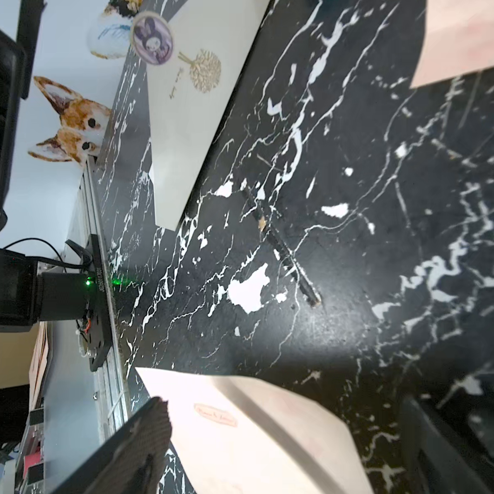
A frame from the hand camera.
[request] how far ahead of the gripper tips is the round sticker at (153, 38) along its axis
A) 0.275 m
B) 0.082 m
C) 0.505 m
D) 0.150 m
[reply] D
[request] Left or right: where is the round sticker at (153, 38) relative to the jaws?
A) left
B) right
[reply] A
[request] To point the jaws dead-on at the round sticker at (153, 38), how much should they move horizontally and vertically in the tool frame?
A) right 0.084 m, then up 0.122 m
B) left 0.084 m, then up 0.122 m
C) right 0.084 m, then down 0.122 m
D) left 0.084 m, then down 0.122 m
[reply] B
